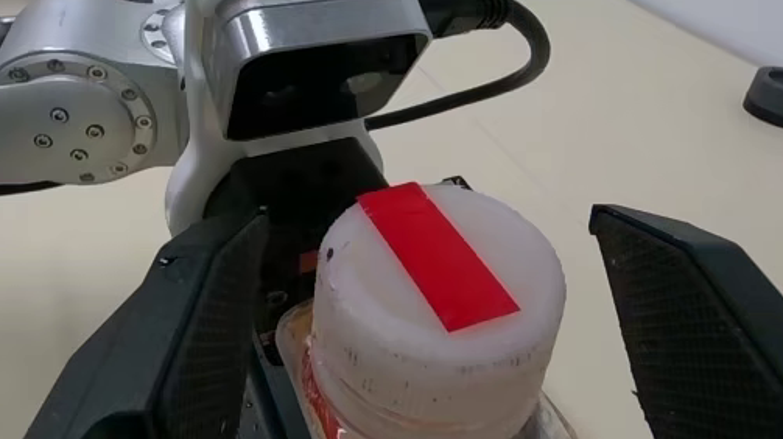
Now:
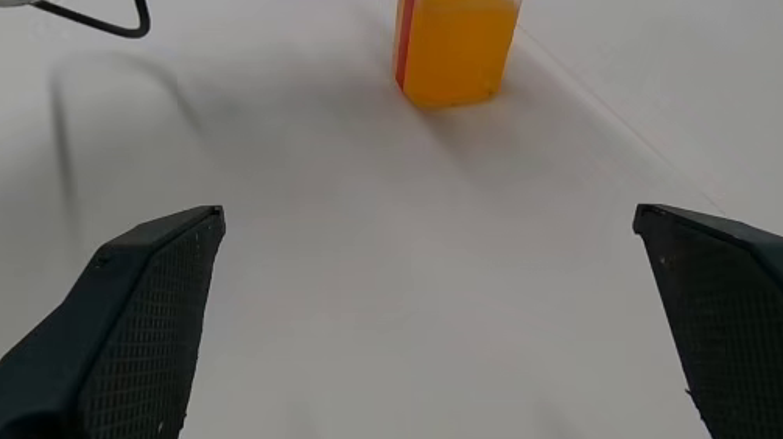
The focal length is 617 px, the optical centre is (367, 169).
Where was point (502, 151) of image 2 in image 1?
hidden
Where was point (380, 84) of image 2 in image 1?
hidden
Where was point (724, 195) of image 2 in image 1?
hidden
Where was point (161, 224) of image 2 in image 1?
on the gripper
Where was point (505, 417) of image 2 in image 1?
hidden
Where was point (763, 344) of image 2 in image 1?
on the gripper
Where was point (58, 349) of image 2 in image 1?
on the gripper
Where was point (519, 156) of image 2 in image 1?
hidden
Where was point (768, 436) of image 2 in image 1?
on the gripper
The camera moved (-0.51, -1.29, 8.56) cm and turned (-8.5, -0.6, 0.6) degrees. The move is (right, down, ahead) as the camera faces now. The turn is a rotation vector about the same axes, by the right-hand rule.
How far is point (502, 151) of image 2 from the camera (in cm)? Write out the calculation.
In image 1: hidden, so can't triangulate
Depth by eye ≈ 30.6 cm
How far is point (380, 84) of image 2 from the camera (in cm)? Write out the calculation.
In image 1: hidden, so can't triangulate
Depth by eye ≈ 34.1 cm
